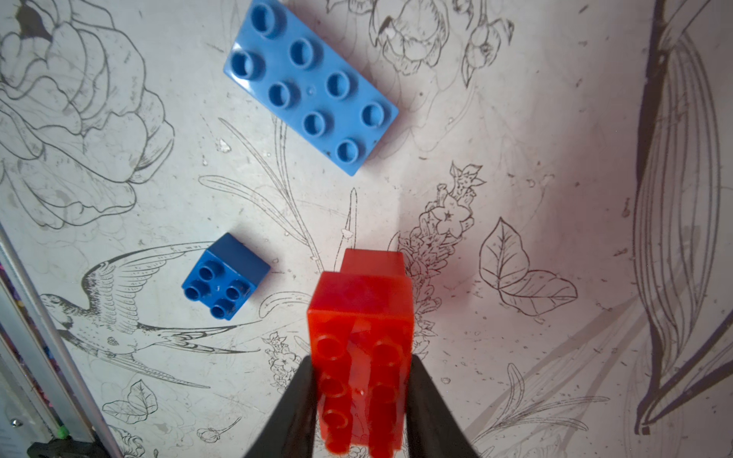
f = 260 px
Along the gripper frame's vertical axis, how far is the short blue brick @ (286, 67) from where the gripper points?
up 9.4 cm
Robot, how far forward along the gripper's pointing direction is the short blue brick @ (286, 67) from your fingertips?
4.9 cm
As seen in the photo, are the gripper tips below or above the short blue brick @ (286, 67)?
below
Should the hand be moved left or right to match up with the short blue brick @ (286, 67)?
left
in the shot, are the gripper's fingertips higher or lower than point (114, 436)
higher
